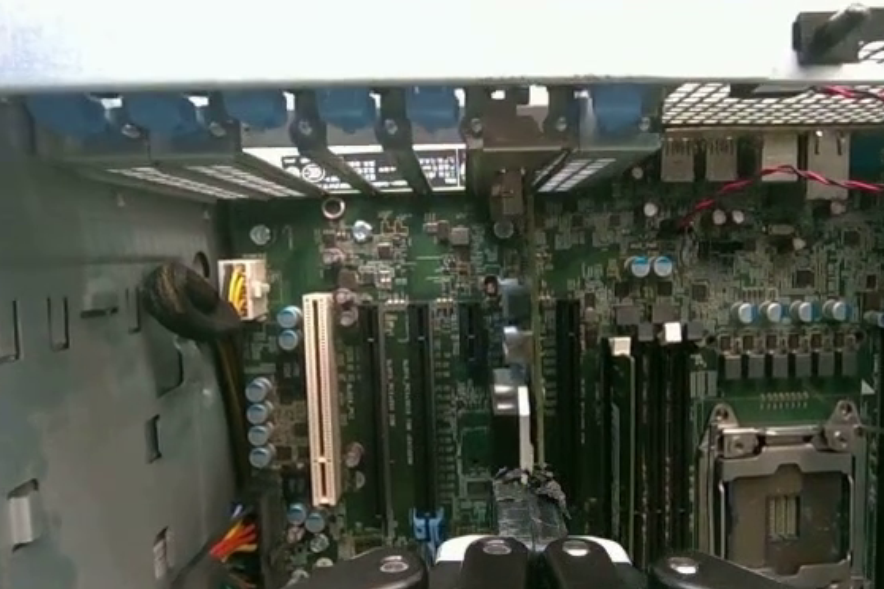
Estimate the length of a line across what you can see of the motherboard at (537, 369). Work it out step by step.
Physical size ≈ 27.4 cm
Opposite edges: (246, 368), (880, 372)
Apparent size = sqrt((880 - 246)^2 + (372 - 368)^2) = 634 px
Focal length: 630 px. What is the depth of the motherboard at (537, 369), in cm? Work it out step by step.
Distance from the camera = focal length * physical size / apparent size = 630 * 27.4 / 634 = 27.2 cm
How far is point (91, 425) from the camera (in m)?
0.169
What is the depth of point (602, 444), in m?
0.266
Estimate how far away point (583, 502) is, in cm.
26.9
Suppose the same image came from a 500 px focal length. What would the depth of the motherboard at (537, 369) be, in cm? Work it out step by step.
Distance from the camera = focal length * physical size / apparent size = 500 * 27.4 / 634 = 21.6 cm
